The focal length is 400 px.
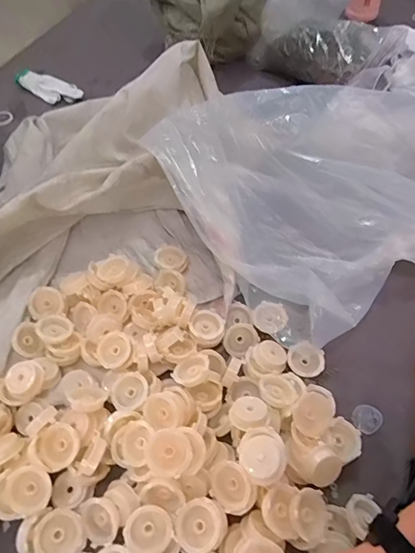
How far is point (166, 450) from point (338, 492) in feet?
0.776

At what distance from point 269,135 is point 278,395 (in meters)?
0.462

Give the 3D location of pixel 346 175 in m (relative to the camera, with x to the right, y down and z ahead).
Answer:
(0.241, -0.175, 0.692)

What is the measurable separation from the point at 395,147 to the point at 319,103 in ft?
0.568

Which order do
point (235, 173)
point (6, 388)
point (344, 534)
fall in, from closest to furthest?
point (344, 534)
point (6, 388)
point (235, 173)

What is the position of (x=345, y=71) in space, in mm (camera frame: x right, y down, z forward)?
(334, -497, 968)

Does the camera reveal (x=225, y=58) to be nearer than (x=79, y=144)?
No

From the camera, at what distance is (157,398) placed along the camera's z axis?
0.531 m

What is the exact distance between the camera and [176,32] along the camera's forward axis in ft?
3.612

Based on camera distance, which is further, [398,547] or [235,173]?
[235,173]

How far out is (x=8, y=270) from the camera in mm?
696

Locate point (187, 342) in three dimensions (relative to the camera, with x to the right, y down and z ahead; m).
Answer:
(-0.031, 0.101, 0.612)

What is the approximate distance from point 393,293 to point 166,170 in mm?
446

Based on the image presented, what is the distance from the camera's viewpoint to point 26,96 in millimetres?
1080

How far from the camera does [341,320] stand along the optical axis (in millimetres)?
626

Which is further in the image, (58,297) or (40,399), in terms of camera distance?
(58,297)

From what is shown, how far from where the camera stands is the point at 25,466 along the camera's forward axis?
0.494 m

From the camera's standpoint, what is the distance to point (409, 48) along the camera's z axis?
3.349 ft

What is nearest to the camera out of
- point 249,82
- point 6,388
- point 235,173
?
point 6,388

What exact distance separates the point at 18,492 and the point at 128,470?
13.2cm

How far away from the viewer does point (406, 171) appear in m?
0.801

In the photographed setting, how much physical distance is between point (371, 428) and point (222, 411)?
0.212 m

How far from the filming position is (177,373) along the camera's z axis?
1.834 feet
